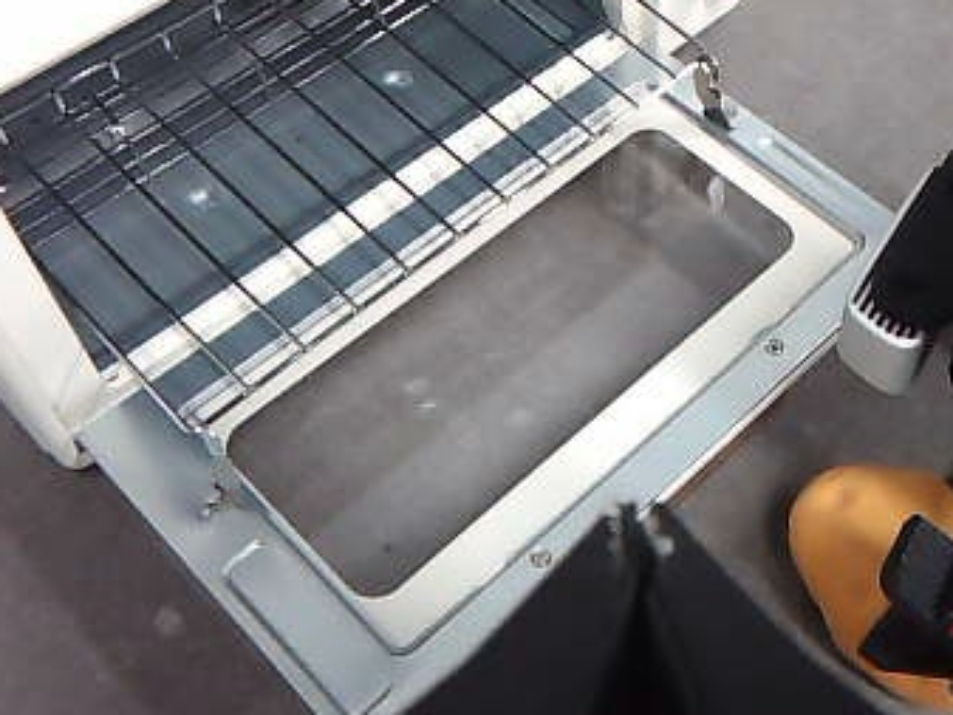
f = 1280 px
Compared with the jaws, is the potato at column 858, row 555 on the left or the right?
right

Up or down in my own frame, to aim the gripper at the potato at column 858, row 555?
down

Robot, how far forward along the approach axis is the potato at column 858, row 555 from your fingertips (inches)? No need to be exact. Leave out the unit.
11

